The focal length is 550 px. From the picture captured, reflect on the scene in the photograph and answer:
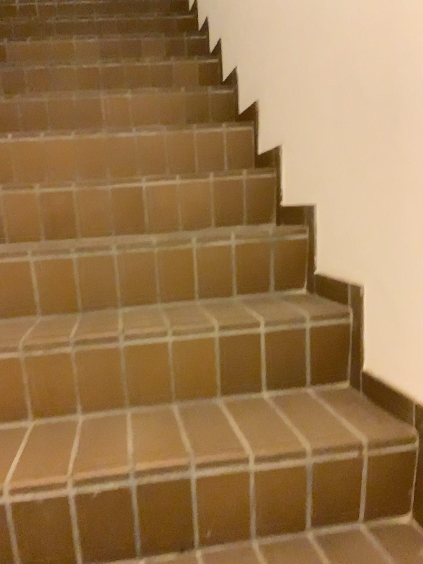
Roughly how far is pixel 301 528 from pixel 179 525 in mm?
227

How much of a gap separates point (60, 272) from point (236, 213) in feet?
1.93

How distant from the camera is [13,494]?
3.08 ft

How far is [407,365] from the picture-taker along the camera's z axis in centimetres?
103

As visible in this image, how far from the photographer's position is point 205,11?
2.85 metres

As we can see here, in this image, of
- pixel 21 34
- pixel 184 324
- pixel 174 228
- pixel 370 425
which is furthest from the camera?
pixel 21 34

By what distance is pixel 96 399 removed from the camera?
1197 mm

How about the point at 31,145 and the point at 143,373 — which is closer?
the point at 143,373

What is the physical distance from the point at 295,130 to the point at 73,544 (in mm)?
1239

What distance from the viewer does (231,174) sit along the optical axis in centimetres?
182

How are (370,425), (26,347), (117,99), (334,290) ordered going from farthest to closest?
1. (117,99)
2. (334,290)
3. (26,347)
4. (370,425)

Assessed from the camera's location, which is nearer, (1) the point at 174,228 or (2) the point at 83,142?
(1) the point at 174,228

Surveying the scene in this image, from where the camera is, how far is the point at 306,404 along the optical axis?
1.20m

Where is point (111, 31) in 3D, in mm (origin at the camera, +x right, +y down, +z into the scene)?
(-510, -1282, 2849)

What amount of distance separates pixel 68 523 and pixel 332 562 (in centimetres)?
47

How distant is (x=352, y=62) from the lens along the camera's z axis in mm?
1246

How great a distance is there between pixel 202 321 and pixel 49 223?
0.70m

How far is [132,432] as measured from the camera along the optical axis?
108 centimetres

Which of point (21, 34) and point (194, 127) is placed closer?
point (194, 127)

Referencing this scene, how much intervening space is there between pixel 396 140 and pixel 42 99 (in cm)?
169

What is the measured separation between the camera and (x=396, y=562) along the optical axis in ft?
3.10

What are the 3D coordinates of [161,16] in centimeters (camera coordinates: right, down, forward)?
(-27, -145, 304)

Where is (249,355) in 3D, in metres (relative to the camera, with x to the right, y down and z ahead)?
(0.09, 0.17, 1.28)
